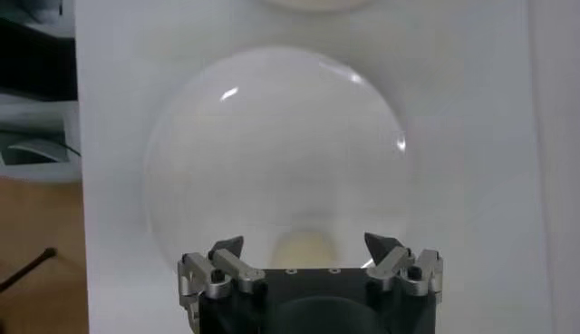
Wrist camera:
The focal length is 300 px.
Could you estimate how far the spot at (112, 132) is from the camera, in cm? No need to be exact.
35 cm

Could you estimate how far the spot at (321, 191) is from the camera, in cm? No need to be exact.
37 cm

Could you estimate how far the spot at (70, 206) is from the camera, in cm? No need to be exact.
102 cm

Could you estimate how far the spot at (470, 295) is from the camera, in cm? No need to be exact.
39 cm

